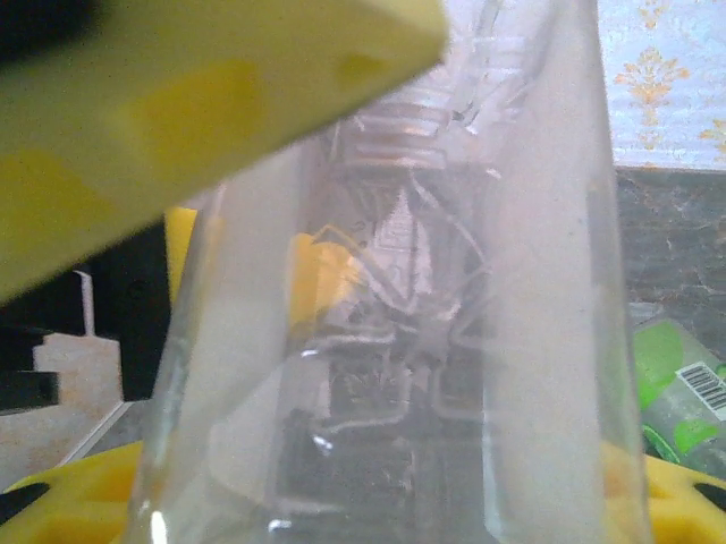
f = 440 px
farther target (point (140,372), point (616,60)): point (616,60)
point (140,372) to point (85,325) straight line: 2.1cm
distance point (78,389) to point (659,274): 68.3cm
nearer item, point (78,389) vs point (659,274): point (659,274)
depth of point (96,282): 13.0cm
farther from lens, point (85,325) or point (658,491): point (85,325)
